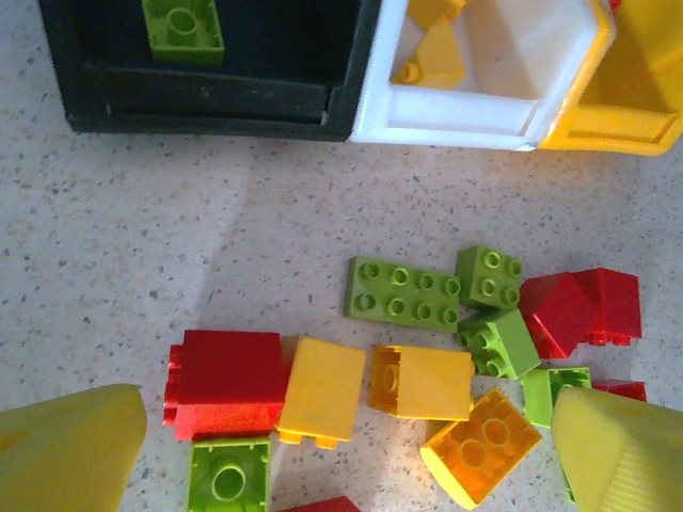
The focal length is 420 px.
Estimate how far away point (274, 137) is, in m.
0.193
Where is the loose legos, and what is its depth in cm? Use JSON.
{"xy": [427, 353], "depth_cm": 19.2}
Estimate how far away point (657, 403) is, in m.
0.282
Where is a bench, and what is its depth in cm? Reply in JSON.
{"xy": [161, 236], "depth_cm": 19.1}
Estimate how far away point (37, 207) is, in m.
0.176
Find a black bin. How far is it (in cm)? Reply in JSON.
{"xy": [215, 90], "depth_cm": 17.2}
